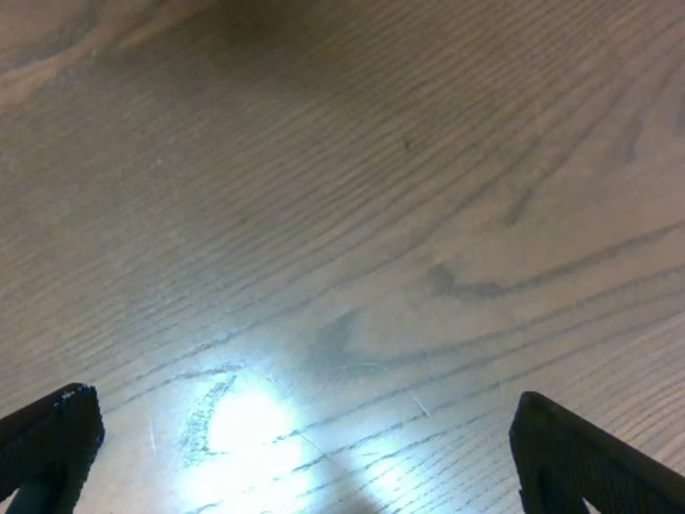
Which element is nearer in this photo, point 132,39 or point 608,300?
point 132,39

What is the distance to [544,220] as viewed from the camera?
27.2 cm

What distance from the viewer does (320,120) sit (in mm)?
247

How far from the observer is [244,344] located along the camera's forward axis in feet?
0.84

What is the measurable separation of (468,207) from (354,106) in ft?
0.28

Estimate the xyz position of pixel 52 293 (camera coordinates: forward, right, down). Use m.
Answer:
(0.238, -0.158, 0.020)

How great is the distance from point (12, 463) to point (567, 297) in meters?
0.28

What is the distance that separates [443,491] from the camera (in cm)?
28.8

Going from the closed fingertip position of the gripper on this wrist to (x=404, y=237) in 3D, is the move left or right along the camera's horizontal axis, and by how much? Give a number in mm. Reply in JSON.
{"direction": "right", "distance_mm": 43}

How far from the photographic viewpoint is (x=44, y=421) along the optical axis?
7.3cm

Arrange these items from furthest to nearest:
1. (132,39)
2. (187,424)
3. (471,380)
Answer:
(471,380) > (187,424) > (132,39)

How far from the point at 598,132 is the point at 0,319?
34.6 centimetres

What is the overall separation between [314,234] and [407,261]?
0.179 ft

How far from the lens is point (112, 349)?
0.25 meters

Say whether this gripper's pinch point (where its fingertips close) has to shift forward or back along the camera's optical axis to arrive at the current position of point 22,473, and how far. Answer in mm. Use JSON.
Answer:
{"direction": "back", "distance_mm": 27}

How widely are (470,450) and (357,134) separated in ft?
0.65

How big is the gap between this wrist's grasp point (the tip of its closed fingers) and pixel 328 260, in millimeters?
166

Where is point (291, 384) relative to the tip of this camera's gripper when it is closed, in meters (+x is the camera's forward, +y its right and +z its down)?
(0.170, -0.020, 0.039)

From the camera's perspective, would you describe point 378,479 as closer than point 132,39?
No

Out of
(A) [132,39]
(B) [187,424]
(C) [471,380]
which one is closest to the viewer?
(A) [132,39]

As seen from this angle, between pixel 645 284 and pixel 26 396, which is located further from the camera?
pixel 645 284

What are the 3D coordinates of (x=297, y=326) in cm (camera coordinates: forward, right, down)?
(26.0, -2.6, 3.9)

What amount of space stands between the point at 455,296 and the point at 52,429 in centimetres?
22.7

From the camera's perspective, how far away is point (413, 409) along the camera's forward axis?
0.909 ft

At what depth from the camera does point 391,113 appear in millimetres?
252

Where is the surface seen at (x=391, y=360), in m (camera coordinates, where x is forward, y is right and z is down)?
(0.271, 0.028, 0.060)

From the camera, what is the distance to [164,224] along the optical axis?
0.24 metres
